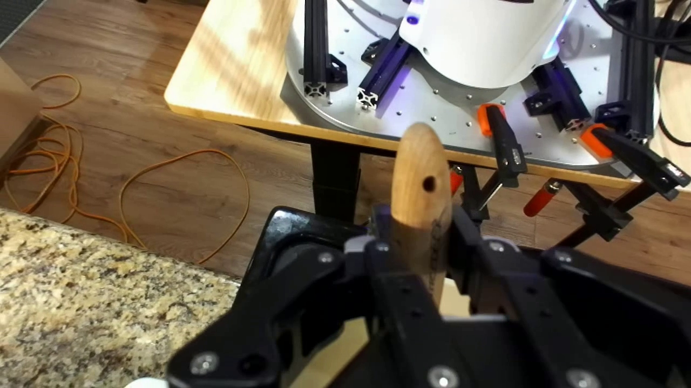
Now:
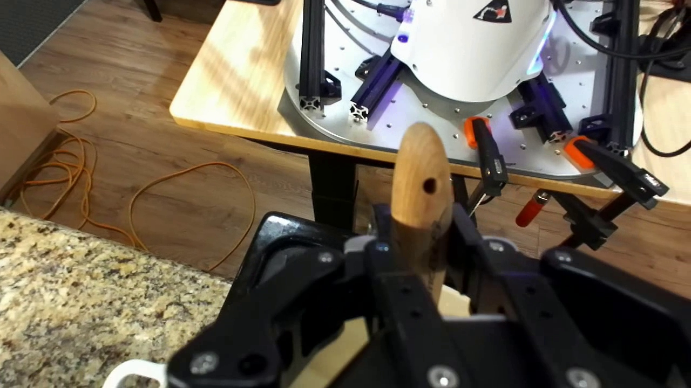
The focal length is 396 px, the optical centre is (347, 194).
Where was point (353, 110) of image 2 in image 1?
[361, 96]
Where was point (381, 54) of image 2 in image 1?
[389, 36]
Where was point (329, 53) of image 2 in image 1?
[332, 35]
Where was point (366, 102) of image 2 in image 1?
[375, 88]
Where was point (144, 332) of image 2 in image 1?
[147, 335]
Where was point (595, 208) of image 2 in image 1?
[610, 198]
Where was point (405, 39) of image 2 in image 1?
[414, 20]
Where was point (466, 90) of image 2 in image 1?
[480, 75]
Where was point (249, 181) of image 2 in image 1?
[242, 169]
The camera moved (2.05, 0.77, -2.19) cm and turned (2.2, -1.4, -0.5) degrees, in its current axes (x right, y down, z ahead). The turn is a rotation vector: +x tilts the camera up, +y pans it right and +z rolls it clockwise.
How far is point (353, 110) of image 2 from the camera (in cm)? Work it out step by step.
Same point in image 1: (361, 96)
Lens distortion: small
Without the rotation = (361, 96) rotated by (-2.2, 1.4, 0.5) degrees = (371, 112)
Parallax in x = 371 - 353 = 18 px
Pixels from centre = 371 - 347 = 24 px
Depth = (focal length * move right - pixels from centre * move ahead) / parallax = (396 * 2.05 - 24 * (-2.19)) / 18 = (811.8 - (-52.56)) / 18 = 864.36 / 18 = 48.0 cm
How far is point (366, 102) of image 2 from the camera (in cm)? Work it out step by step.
Same point in image 1: (375, 88)
Lens distortion: small
Without the rotation = (375, 88) rotated by (-2.2, 1.4, 0.5) degrees = (385, 104)
Parallax in x = 385 - 366 = 19 px
Pixels from centre = 385 - 347 = 38 px
Depth = (focal length * move right - pixels from centre * move ahead) / parallax = (396 * 2.05 - 38 * (-2.19)) / 19 = (811.8 - (-83.22)) / 19 = 895.02 / 19 = 47.1 cm
